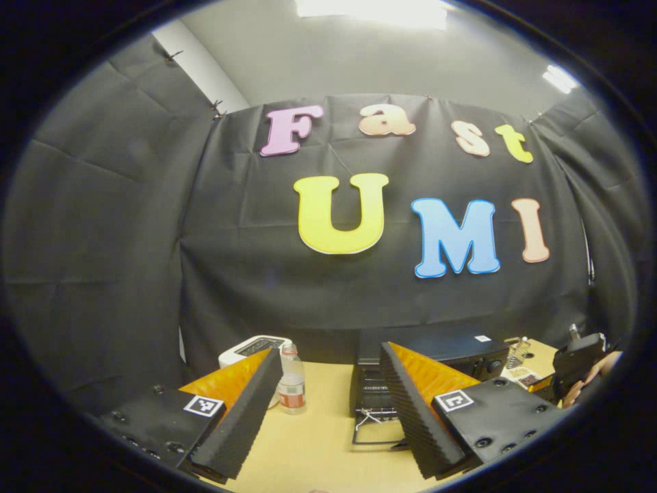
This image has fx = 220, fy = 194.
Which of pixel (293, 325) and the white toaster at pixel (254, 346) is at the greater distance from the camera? Pixel (293, 325).
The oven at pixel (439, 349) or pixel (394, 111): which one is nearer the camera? The oven at pixel (439, 349).
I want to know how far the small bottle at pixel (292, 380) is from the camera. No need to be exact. 387 millimetres.
